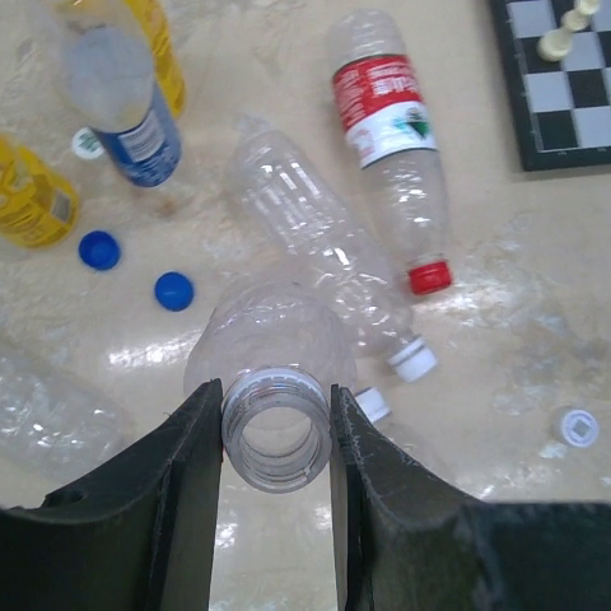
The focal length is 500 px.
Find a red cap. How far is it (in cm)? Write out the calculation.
Location: (429, 279)
Edge pixels: (409, 284), (450, 272)
Size in the image = √((450 − 409)² + (284 − 272)²) = 43 px
True size ≈ 3.1 cm
Depth = focal length × true size / size in the image = 500 × 3.1 / 43 = 36.0 cm
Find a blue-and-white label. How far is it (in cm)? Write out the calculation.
Location: (147, 152)
Edge pixels: (116, 163), (174, 124)
Size in the image = √((174 − 116)² + (163 − 124)²) = 70 px
True size ≈ 4.5 cm
Depth = focal length × true size / size in the image = 500 × 4.5 / 70 = 32.1 cm
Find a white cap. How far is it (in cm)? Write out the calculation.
Location: (376, 407)
Edge pixels: (363, 389), (382, 418)
Size in the image = √((382 − 363)² + (418 − 389)²) = 35 px
True size ≈ 2.4 cm
Depth = focal length × true size / size in the image = 500 × 2.4 / 35 = 34.3 cm
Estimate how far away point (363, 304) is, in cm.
35.6
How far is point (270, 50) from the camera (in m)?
0.437
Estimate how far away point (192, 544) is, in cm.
9.6
